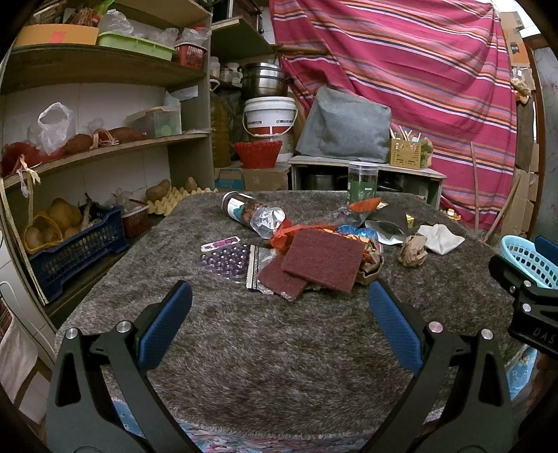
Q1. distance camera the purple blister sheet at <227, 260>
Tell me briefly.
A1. 12.0 in, roughly.

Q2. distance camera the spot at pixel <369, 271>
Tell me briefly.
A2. 9.3 in, roughly.

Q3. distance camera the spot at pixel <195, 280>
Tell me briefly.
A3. 10.4 in, roughly.

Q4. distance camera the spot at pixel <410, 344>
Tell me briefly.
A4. 2.4 in, roughly.

